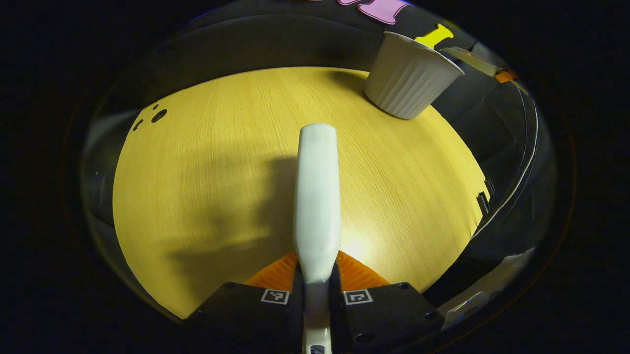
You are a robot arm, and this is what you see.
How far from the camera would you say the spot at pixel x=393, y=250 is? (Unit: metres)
0.196
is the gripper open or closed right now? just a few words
mostly closed
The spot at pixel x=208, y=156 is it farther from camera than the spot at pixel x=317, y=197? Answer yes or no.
yes
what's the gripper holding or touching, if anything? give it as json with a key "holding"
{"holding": "a long, smooth, pale grey-white object that looks like a handle"}
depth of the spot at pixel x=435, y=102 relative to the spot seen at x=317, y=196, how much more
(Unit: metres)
0.280
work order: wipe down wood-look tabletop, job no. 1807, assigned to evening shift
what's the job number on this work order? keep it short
job no. 1807
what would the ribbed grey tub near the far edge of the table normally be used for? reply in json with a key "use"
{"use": "holding trash or other small items"}
